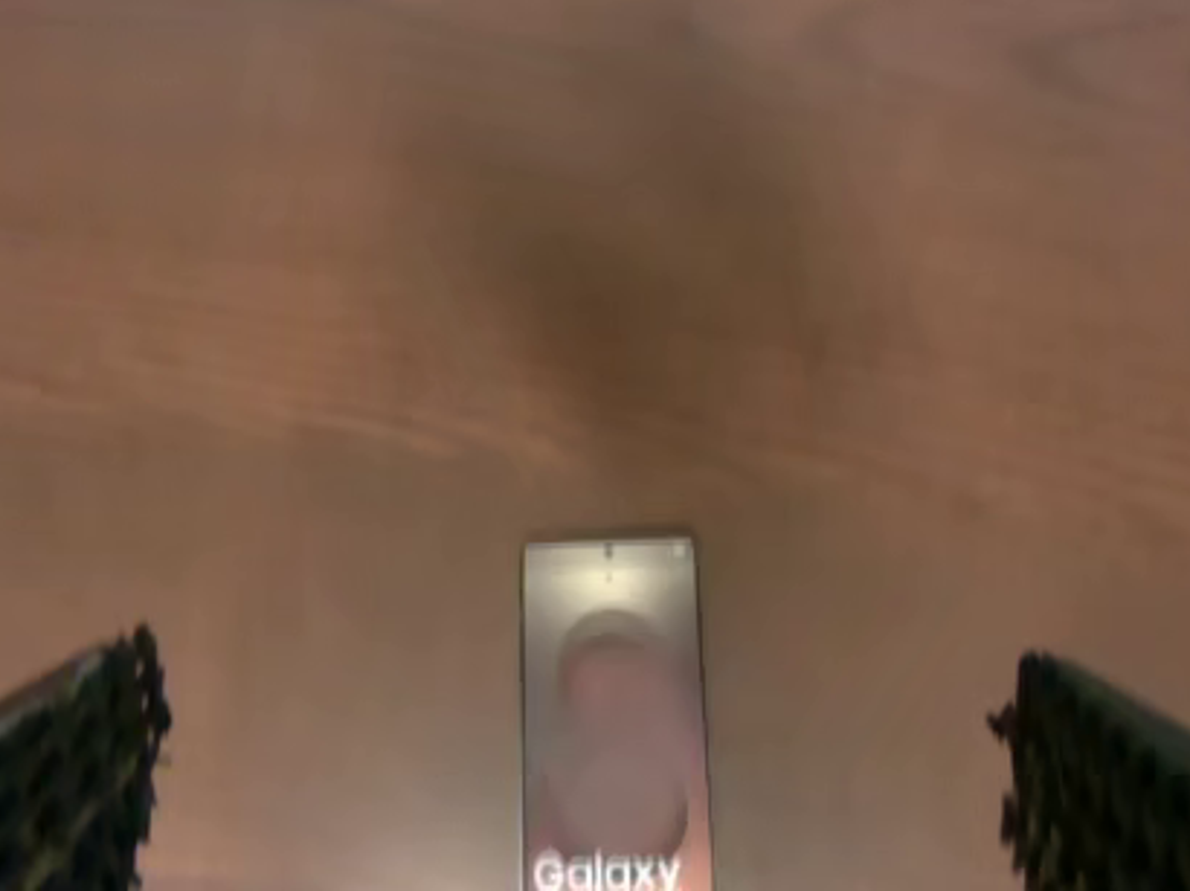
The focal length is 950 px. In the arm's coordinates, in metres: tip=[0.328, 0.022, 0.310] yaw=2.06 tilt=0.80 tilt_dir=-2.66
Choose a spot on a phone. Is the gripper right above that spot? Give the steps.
Phone: pixel (613, 715)
Where the gripper would land: (586, 708)
Gap right in the image ≈ 0.012 m
Gap up in the image ≈ -0.003 m
Image right, in the arm's axes = (cos(yaw), sin(yaw)) = (cos(2.06), sin(2.06)) = (-0.470, 0.883)
Image up, in the arm's axes = (-sin(yaw), cos(yaw)) = (-0.883, -0.470)
Move = gap right × image right + gap up × image up = 0.012 × (-0.470, 0.883) + (-0.003) × (-0.883, -0.470) = (-0.003, 0.012) m
Goal = tip + move = (0.328, 0.022) + (-0.003, 0.012) = (0.325, 0.034) m
Distance to move = √((-0.003)² + 0.012²) = 0.012 m
Lined up (within 0.02 m)? 0.012 < 0.02, so yes
